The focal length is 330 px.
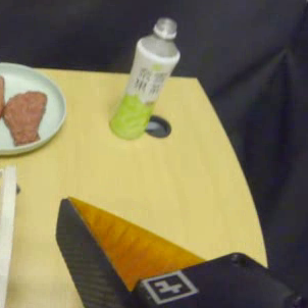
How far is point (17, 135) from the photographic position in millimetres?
457

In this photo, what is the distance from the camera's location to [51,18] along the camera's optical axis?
614 mm

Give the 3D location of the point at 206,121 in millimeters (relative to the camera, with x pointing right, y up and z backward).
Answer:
(109, 65, -660)

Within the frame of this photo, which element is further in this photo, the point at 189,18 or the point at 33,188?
the point at 189,18

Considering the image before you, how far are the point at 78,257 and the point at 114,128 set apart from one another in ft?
1.407

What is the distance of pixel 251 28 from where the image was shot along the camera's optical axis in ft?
2.644

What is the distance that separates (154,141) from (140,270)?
0.476m

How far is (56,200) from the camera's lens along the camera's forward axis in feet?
1.419

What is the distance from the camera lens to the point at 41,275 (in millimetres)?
354

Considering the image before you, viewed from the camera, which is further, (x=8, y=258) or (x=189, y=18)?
(x=189, y=18)

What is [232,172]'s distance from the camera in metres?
0.585

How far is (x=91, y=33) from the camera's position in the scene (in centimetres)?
67.6

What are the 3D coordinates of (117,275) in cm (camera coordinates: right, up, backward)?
(-0.6, -4.6, -10.4)

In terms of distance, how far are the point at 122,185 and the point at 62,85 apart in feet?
0.883

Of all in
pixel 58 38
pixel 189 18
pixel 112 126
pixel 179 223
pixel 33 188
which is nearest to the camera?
pixel 33 188

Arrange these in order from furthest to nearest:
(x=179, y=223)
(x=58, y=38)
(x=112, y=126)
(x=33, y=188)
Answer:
(x=58, y=38)
(x=112, y=126)
(x=179, y=223)
(x=33, y=188)

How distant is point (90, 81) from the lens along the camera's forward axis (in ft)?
2.097

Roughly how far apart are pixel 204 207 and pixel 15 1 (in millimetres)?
572

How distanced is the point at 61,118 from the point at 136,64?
0.520 feet

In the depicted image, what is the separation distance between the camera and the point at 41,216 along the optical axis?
40.6 cm

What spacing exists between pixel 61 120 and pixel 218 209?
30.8cm

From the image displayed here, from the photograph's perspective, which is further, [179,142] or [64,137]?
[179,142]

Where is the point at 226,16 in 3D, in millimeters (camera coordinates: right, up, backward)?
(214, 353, -754)
